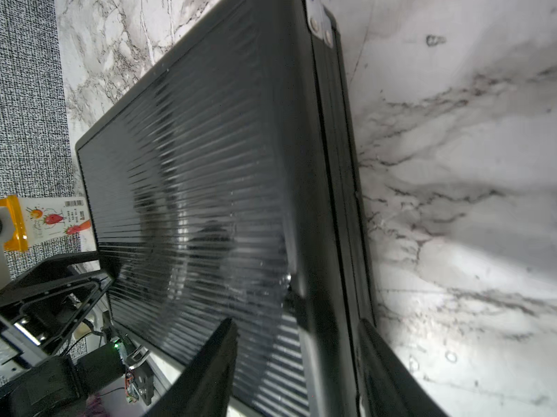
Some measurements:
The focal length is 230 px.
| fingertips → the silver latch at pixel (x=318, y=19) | 12.6 cm |
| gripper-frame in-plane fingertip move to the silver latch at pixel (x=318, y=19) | 0.7 cm to the right; 11.0 cm up |
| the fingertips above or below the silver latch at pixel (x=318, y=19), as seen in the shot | below |
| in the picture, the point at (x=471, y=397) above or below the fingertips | below |
